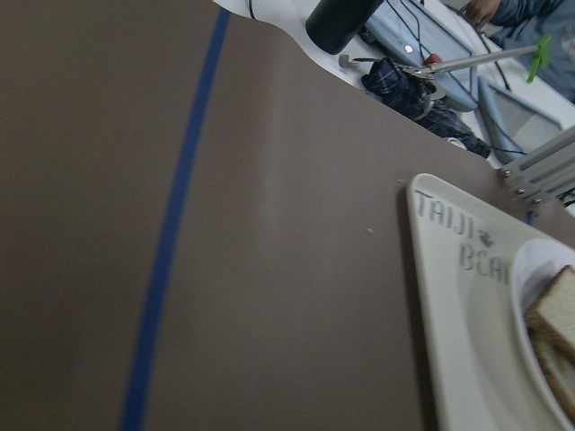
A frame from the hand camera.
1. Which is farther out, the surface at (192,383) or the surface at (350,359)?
the surface at (350,359)
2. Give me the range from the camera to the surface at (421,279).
0.343 m
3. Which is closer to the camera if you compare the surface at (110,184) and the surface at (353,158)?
the surface at (110,184)
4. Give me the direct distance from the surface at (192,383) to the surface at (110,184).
0.120 m
